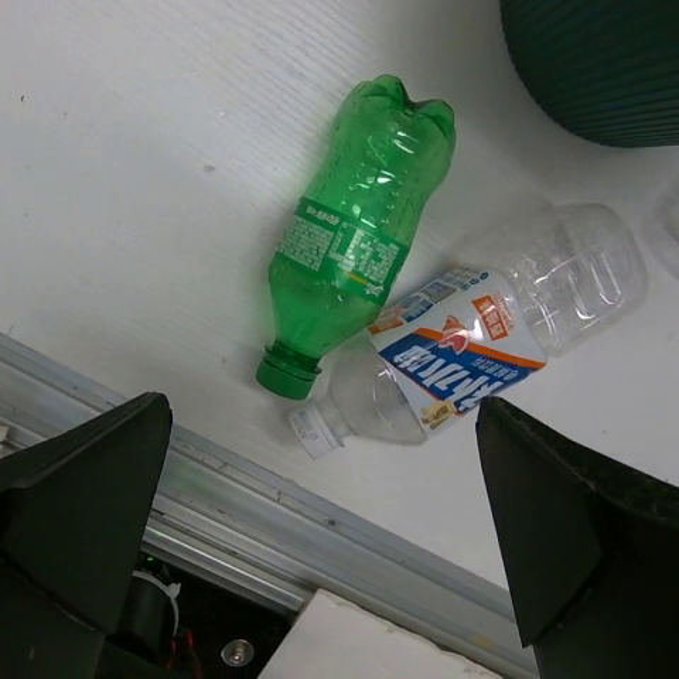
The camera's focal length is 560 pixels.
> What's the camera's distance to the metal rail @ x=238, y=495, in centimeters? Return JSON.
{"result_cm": 34.3}
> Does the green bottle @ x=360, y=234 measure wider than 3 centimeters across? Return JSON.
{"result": true}
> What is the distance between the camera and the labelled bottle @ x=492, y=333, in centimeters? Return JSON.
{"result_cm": 26.8}
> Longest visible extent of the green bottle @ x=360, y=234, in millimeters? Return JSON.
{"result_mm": 155}
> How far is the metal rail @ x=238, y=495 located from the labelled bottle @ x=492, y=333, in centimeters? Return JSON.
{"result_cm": 18.5}
